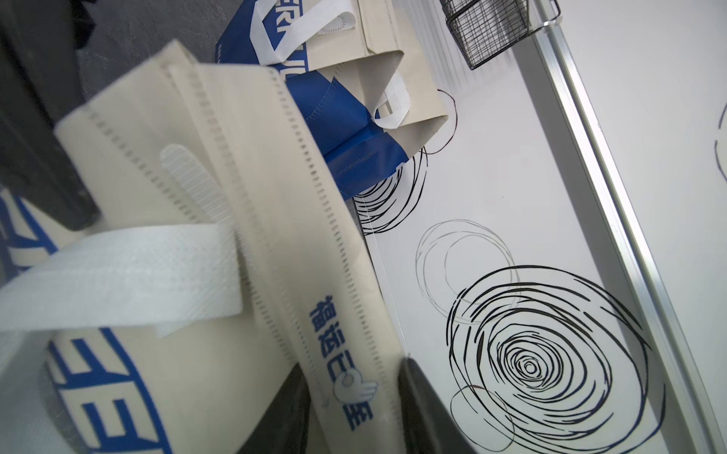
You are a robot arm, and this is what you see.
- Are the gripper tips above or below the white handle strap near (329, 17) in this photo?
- Below.
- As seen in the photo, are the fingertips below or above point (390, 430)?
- Above.
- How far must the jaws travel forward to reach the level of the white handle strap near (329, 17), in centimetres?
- 22.0 centimetres.
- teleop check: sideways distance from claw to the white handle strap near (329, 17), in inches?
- 1.0 inches to the left.
